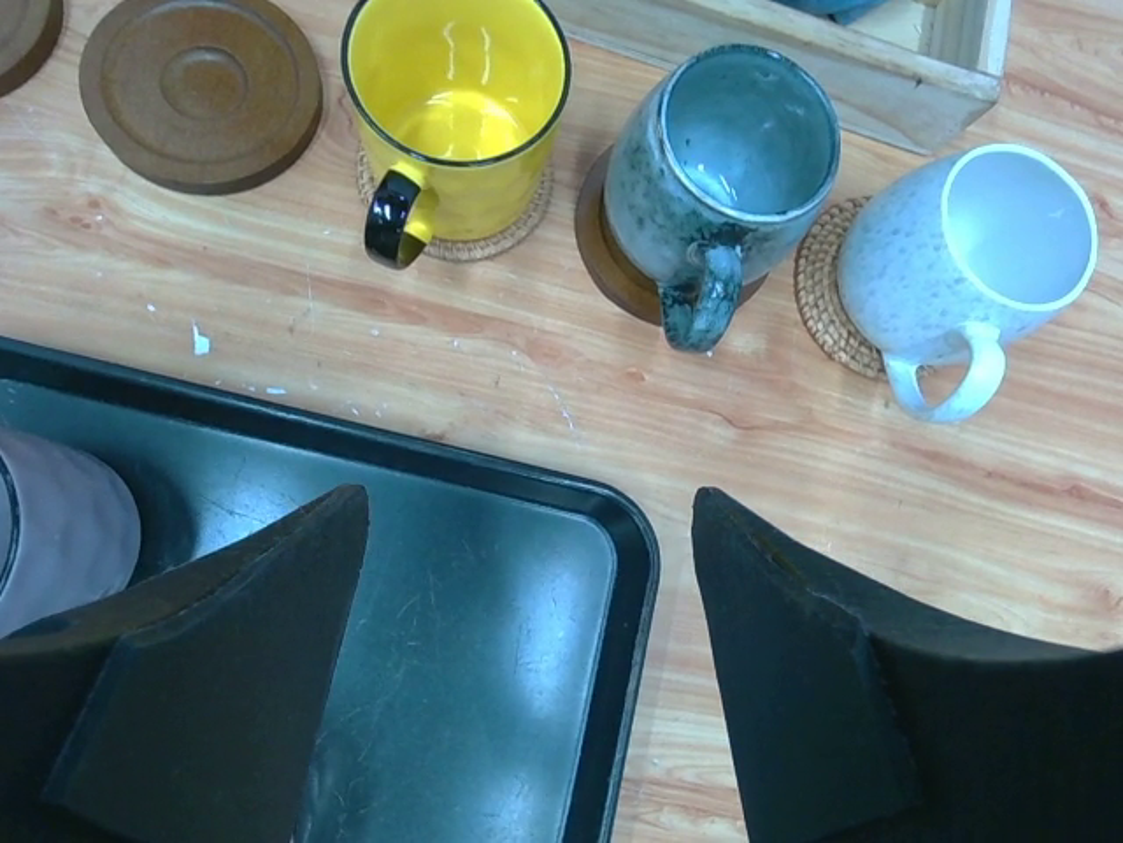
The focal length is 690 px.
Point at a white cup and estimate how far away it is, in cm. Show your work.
Pixel: (953, 306)
Opposite edges: (875, 197), (1033, 331)
Size in pixels = √((1033 - 875)² + (331 - 197)²) = 207 px
True size ≈ 9.2 cm
Depth = focal length × true size / size in pixels = 690 × 9.2 / 207 = 30.7 cm
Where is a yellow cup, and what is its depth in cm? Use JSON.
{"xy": [458, 83], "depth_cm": 32.2}
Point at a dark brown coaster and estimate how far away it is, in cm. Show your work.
Pixel: (200, 88)
Opposite edges: (83, 97), (321, 97)
Size in pixels = 321 - 83 = 238 px
True size ≈ 11.0 cm
Depth = focal length × true size / size in pixels = 690 × 11.0 / 238 = 31.9 cm
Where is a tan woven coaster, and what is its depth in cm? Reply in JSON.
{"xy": [446, 250], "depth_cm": 34.0}
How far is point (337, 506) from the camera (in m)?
0.132
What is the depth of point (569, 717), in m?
0.318
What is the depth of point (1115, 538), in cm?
38.1
